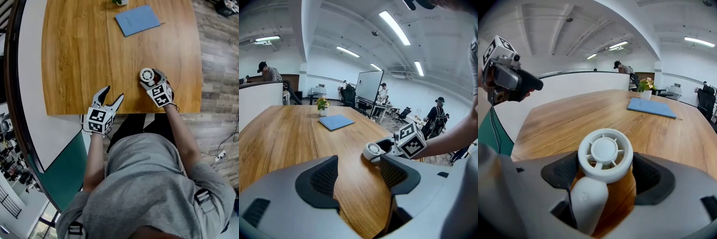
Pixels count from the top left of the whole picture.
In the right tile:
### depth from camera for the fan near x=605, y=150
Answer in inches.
Depth: 3.1 in.

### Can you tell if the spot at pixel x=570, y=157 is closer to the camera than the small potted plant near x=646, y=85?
yes

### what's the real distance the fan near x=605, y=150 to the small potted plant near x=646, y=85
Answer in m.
The distance is about 0.456 m.

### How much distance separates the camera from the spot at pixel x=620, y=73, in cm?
Close to 95.1 cm.

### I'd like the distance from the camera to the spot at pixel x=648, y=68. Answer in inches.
The camera is 119.1 in from the spot at pixel x=648, y=68.

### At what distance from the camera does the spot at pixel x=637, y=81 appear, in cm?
Roughly 108.0 cm.

